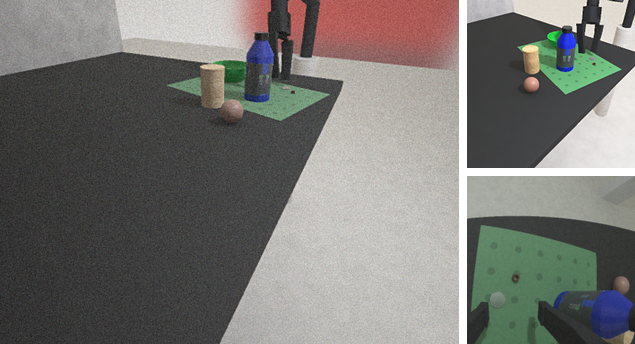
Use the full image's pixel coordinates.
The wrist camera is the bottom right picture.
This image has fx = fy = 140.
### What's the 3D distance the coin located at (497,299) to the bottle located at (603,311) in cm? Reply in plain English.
13.4 cm or so.

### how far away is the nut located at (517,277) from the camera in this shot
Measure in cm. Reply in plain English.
The depth is 19.2 cm.

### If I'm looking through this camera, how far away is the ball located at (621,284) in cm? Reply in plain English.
28.7 cm from the camera.

